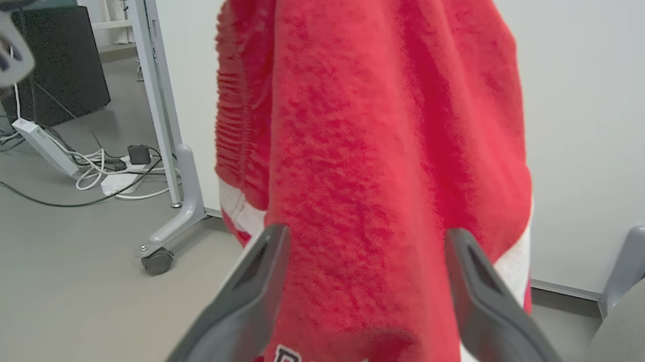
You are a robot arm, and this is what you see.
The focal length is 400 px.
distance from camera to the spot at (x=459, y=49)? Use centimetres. 13.7cm.
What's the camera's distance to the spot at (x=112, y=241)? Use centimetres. 102.1cm.
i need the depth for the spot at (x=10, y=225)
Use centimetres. 110.8cm.
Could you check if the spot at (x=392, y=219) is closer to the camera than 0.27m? Yes.
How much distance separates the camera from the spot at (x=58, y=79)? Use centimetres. 191.4cm.
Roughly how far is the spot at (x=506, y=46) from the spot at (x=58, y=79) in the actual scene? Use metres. 2.206m.
